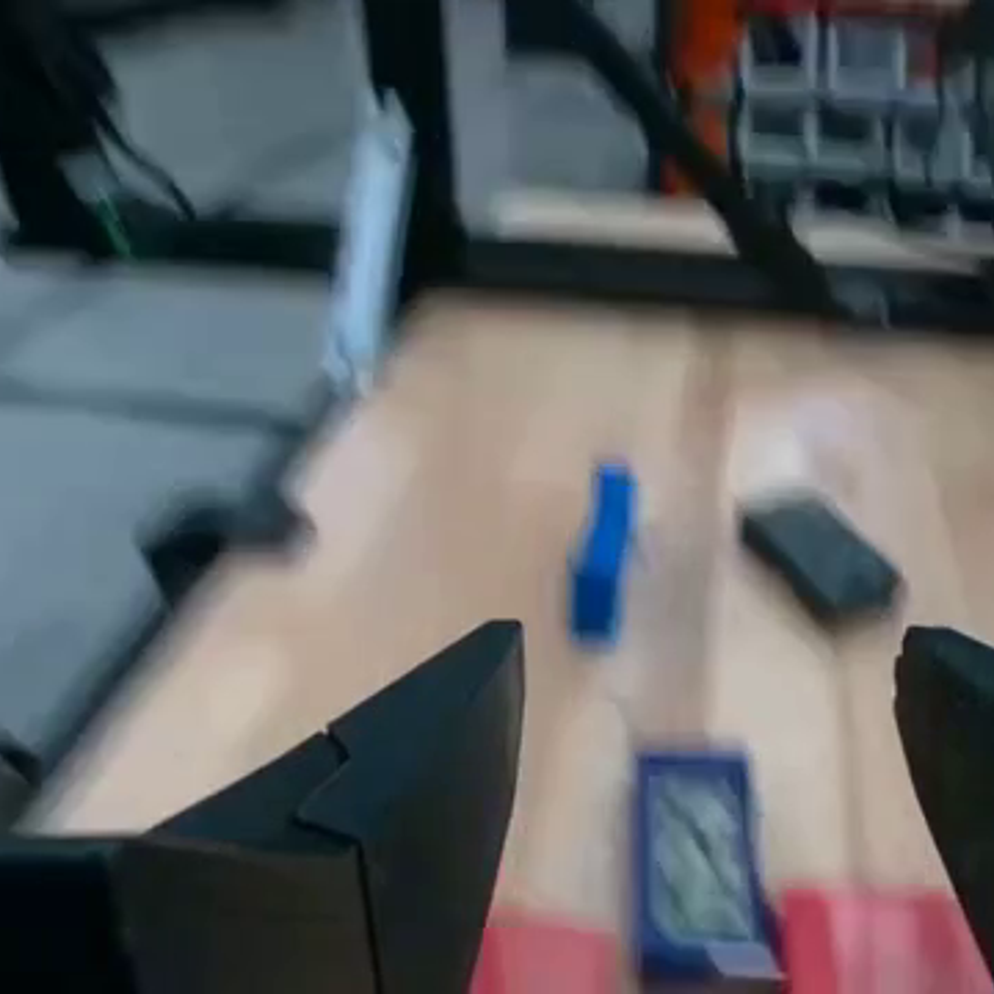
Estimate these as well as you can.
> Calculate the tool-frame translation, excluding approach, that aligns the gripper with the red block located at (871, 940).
Right 2 inches and down 4 inches
